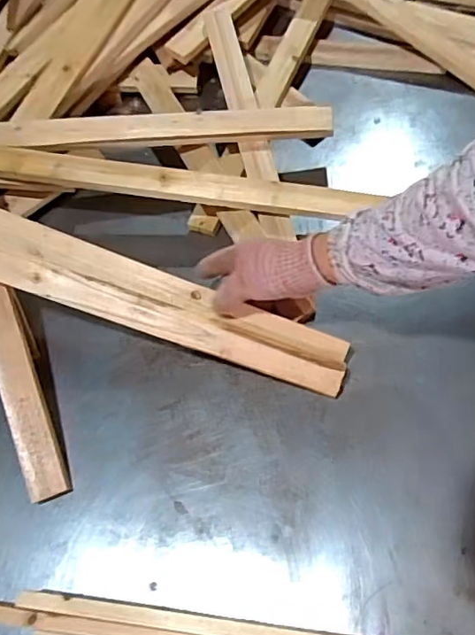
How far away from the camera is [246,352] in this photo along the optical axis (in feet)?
1.90

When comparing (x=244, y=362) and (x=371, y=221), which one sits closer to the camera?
(x=371, y=221)

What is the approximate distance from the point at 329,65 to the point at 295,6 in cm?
16.3

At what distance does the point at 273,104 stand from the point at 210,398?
45.2 centimetres

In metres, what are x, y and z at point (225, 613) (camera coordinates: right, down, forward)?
(-0.011, 0.291, 0.490)

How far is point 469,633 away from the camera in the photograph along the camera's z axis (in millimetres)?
446

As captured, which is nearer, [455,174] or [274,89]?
[455,174]

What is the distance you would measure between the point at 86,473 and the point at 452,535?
0.40 metres

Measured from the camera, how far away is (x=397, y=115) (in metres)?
0.76

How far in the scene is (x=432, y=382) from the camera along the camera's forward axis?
1.873 ft

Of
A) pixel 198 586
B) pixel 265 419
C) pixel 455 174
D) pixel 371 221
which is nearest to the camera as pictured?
pixel 455 174

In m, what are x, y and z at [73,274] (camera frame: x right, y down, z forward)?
(-0.182, -0.047, 0.603)

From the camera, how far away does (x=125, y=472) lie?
0.58 m

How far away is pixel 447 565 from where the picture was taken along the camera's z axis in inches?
18.79

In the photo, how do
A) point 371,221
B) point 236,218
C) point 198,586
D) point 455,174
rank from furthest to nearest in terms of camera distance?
point 236,218
point 198,586
point 371,221
point 455,174

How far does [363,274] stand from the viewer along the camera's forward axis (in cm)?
48.3

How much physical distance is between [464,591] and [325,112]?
1.939 ft

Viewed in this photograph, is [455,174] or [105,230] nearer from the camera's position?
[455,174]

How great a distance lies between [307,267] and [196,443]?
0.23m

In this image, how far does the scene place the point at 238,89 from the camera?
2.456 feet

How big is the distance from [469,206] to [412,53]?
0.54 meters

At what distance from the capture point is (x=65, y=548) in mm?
549

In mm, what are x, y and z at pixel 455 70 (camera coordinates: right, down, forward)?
(333, -372, 773)
